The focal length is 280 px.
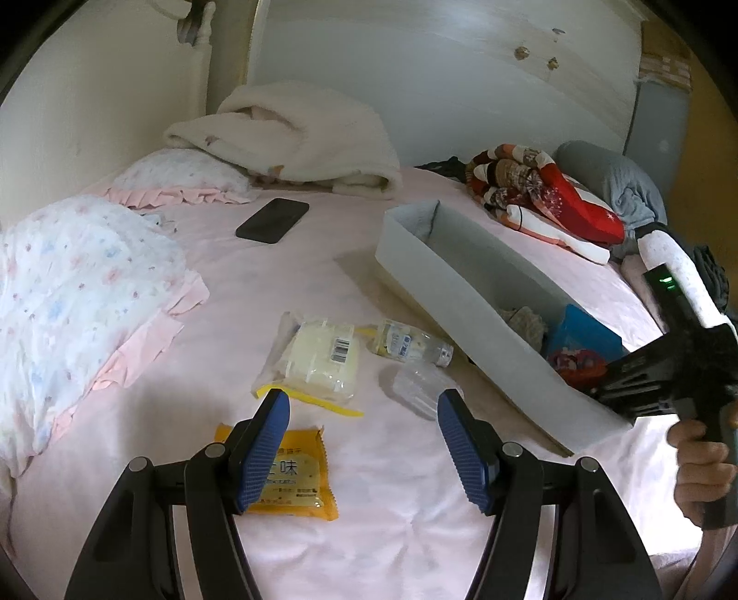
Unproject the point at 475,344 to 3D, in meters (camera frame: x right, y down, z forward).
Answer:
(0.107, 0.023, 0.258)

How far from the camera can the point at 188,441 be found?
0.625 ft

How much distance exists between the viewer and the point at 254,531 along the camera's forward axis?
152 mm

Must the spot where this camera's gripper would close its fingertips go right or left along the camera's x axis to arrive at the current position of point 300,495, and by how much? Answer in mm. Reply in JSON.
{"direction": "left", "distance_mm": 46}

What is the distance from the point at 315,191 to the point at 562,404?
0.64m

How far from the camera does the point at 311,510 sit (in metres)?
0.16

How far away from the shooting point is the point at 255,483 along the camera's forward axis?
2.83 inches

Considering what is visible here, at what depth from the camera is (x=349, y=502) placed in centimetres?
18.5

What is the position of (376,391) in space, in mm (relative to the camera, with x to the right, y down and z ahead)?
(11, 68, 264)

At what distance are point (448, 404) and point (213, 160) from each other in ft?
2.27

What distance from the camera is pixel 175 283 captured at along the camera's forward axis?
293 millimetres

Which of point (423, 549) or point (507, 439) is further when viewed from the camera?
point (507, 439)

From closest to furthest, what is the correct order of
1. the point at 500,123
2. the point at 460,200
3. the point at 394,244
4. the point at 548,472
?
the point at 548,472
the point at 394,244
the point at 460,200
the point at 500,123

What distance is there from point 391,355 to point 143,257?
0.34 m

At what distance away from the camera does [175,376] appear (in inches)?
9.08

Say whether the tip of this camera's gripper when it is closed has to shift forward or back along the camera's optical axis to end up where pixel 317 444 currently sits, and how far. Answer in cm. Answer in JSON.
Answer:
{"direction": "forward", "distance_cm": 7.3}

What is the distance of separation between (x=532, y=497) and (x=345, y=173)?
26.11 inches

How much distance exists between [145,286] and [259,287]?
0.15 m

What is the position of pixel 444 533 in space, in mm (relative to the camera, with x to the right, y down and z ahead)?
(64, 170, 172)

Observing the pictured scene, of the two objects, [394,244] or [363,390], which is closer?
[363,390]

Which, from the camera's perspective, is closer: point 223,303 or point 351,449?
point 351,449

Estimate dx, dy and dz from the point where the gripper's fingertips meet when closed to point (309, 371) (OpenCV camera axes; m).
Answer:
(-0.046, 0.008, 0.100)

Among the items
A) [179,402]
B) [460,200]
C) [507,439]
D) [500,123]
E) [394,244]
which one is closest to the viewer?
[179,402]

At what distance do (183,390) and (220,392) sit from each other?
1.57 inches

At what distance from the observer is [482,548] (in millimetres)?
161

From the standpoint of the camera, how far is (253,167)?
53.9cm

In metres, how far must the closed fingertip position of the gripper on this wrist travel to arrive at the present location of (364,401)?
0.13
